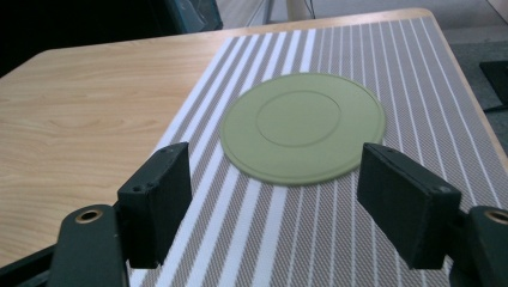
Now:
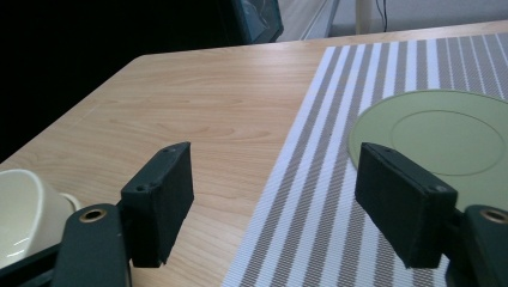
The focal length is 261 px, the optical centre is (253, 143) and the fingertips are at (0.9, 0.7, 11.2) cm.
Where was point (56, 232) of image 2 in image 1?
out of view
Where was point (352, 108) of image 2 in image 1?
[234, 92]
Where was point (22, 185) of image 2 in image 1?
out of view
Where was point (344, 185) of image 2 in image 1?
[208, 170]
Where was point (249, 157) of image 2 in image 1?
[132, 146]
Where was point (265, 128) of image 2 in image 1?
[153, 117]
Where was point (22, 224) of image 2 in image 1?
out of view
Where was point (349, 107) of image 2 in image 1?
[231, 92]
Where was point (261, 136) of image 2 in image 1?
[147, 125]
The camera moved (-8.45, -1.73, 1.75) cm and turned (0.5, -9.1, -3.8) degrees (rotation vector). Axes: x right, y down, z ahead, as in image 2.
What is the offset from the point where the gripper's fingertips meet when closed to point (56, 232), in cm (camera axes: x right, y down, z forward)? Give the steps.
Match in image 1: out of view, so can't triangulate
Depth by eye ≈ 14.7 cm
Right of the camera = (x − centre x) × depth / focal length = (56 − 253) × 14.7 / 261 = -11.1 cm
Down from the camera = (y − centre y) × depth / focal length = (232 − 143) × 14.7 / 261 = 5.0 cm
From the fingertips = (right, down, depth) − fingertips = (-11.1, 5.0, 14.7) − (0.9, 0.7, 11.2) = (-12.0, 4.3, 3.5) cm
Between the fingers? no
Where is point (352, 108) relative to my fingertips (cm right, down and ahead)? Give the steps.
Match in image 1: (234, 92)
Lens distortion: small
Corrected for the turn = (234, 92) rotated by (-0.5, 9.1, 3.8) degrees = (279, 94)
Shift in x = 279 − 352 = -73 px
Pixels from centre = 279 − 253 = 26 px
Depth = (focal length × move right − pixels from centre × move ahead) / shift = (261 × (-8.45) − 26 × 1.75) / (-73) = (-2205.45 − 45.5) / (-73) = -2250.95 / (-73) = 30.8 cm
Right of the camera = (x − centre x) × depth / focal length = (352 − 253) × 30.8 / 261 = 11.7 cm
Down from the camera = (y − centre y) × depth / focal length = (108 − 143) × 30.8 / 261 = -4.1 cm
From the fingertips = (right, down, depth) − fingertips = (11.7, -4.1, 30.8) − (0.9, 0.7, 11.2) = (10.8, -4.8, 19.6) cm
Between the fingers? no
